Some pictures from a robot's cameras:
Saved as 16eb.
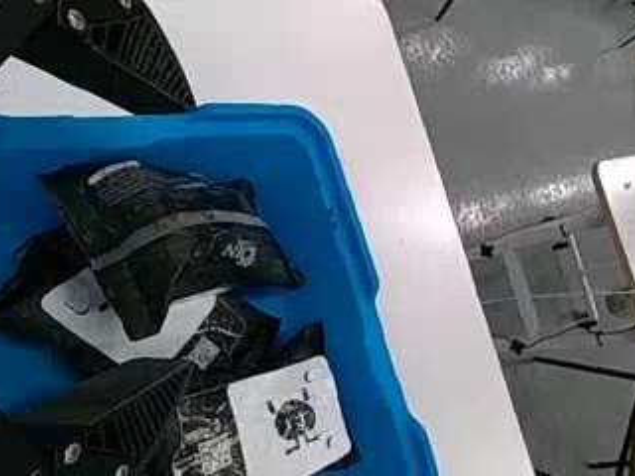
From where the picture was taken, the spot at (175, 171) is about 236 millimetres away.
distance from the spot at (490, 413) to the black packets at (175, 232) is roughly 350 millimetres
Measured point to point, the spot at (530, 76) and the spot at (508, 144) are 557 millimetres apart.
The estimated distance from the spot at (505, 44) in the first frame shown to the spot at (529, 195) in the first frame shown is 815 millimetres.
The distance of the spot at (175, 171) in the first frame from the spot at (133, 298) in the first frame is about 83 millimetres.
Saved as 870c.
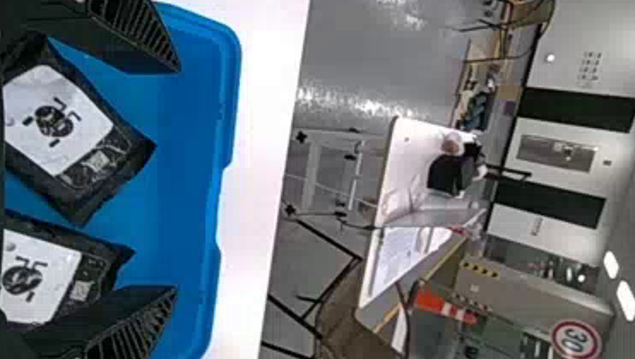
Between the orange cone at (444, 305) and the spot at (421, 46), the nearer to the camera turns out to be the spot at (421, 46).
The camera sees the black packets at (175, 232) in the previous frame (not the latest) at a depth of 188 millimetres.
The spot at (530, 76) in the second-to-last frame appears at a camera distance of 2209 millimetres.
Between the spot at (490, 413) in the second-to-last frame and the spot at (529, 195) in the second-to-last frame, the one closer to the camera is the spot at (490, 413) in the second-to-last frame.
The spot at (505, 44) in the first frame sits 2123 millimetres from the camera.
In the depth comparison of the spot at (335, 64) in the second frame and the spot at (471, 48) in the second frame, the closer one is the spot at (335, 64) in the second frame.
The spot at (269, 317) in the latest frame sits 2088 millimetres from the camera.
